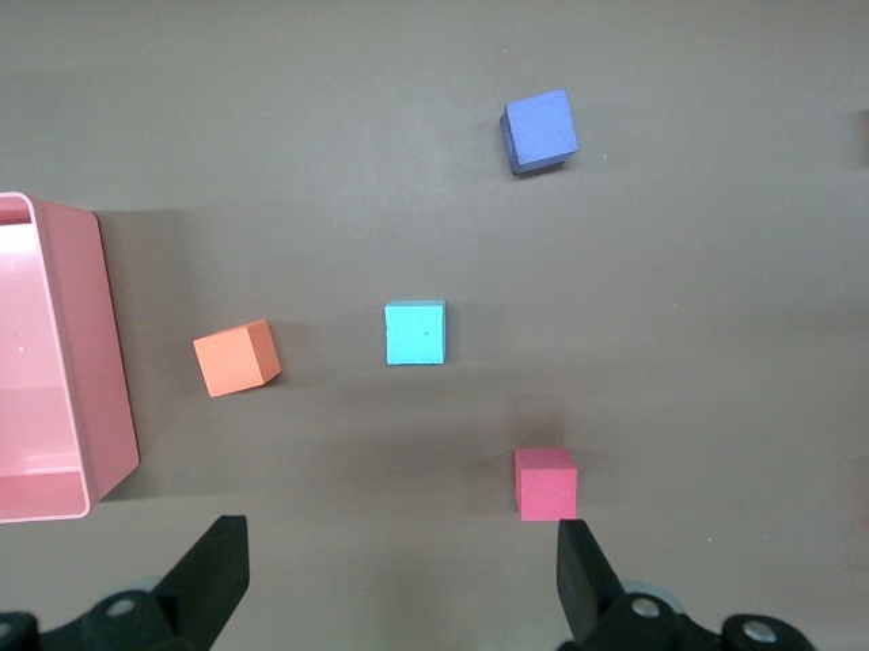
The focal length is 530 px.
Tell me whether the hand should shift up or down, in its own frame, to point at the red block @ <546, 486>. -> Down
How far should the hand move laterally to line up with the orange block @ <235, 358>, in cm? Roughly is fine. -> Left: 20 centimeters
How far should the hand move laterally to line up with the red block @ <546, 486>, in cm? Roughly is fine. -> Right: 12 centimeters
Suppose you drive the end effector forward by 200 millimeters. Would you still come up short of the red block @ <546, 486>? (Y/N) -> Y
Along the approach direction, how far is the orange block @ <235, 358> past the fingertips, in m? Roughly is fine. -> 0.37 meters
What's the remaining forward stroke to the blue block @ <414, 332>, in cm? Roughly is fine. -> 37 centimeters
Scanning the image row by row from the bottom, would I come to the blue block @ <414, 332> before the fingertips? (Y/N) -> N
